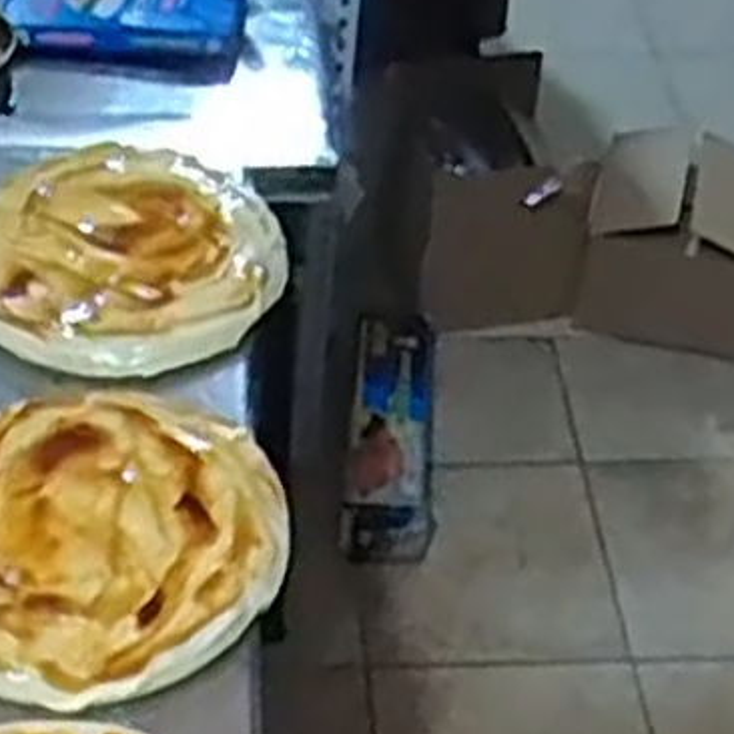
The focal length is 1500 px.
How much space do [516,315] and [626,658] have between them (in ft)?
1.69

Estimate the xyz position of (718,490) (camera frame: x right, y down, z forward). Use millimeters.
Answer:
(432, 152, 1866)

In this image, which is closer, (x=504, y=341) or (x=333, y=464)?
(x=333, y=464)

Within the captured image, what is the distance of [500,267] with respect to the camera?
1988 mm

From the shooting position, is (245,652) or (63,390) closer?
(245,652)

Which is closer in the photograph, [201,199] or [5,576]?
[5,576]

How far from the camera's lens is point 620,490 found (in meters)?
1.87

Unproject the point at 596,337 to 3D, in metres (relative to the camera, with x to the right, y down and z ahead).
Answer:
(0.307, -0.039, 2.029)

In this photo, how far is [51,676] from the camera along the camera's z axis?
0.71 metres

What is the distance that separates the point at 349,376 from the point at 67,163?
91.5 centimetres

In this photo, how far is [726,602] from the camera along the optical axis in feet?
5.79

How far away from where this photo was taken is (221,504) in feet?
2.58

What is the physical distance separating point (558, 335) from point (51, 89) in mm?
984

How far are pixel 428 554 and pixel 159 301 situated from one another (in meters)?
0.91

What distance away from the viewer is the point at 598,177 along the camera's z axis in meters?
1.95

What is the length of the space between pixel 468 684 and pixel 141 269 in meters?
0.88

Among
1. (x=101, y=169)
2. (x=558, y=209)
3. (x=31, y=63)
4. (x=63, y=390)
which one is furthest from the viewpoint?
(x=558, y=209)

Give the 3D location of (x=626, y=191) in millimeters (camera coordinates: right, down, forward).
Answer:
(329, -222, 1923)

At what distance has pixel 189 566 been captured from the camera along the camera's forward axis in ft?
2.47

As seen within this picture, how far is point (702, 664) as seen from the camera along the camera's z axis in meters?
1.71

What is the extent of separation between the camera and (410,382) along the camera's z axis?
75.18 inches

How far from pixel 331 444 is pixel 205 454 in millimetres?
923

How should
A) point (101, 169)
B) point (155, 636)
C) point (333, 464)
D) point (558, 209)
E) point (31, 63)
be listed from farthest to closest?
point (558, 209)
point (333, 464)
point (31, 63)
point (101, 169)
point (155, 636)
